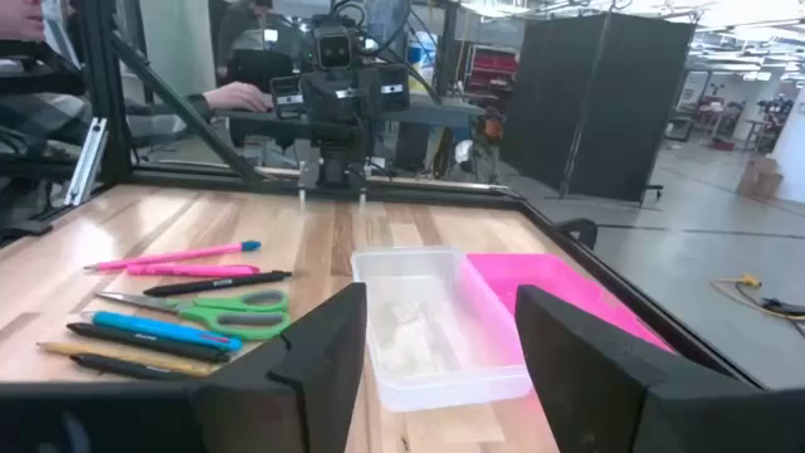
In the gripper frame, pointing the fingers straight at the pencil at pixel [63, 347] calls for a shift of 27.9 cm left and 14.3 cm down.
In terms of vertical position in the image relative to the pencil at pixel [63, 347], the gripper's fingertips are further up.
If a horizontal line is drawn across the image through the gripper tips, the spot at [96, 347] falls below it.
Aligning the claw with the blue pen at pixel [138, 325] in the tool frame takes 23.5 cm left and 14.0 cm down.
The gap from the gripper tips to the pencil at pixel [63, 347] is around 35.7 cm.
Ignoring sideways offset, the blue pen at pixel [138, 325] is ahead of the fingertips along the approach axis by 19.8 cm.
